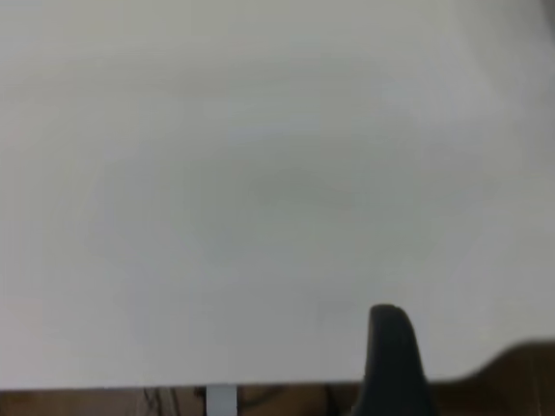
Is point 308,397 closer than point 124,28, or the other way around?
point 124,28

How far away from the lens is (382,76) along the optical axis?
18.58 inches

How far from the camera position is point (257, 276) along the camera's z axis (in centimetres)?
42.2

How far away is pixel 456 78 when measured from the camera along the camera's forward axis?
46.7 centimetres

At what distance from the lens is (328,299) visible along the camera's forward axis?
0.41 m

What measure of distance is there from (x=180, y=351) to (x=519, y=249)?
0.811ft

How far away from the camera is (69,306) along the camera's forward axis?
0.42m

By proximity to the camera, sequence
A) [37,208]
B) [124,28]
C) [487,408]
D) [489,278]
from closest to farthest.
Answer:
1. [489,278]
2. [37,208]
3. [124,28]
4. [487,408]

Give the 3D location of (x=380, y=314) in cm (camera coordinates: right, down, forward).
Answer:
(2.1, 2.2, 12.0)

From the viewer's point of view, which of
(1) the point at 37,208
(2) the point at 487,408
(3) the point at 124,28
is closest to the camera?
(1) the point at 37,208

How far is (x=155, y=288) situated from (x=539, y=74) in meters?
0.34

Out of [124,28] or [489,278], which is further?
[124,28]

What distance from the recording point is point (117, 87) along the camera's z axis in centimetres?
48.2

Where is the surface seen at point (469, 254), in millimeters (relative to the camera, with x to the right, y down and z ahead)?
(136, 33, 417)

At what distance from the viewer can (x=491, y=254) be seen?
0.42m

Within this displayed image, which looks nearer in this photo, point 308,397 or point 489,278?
point 489,278

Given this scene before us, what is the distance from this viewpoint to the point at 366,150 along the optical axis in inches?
17.75

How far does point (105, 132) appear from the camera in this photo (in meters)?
0.47

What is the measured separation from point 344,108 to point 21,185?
0.831ft

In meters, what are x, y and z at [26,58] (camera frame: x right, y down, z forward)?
(-0.204, -0.122, 0.495)

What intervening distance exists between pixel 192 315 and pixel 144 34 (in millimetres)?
239

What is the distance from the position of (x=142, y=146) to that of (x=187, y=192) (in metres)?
0.05

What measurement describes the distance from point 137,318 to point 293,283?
0.367ft
